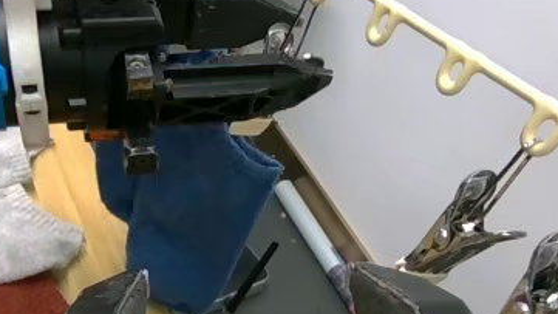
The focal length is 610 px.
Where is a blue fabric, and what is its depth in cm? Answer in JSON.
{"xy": [190, 215], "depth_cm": 34.7}
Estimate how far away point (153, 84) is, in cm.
22.3
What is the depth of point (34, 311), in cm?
40.1
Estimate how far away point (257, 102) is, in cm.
25.4
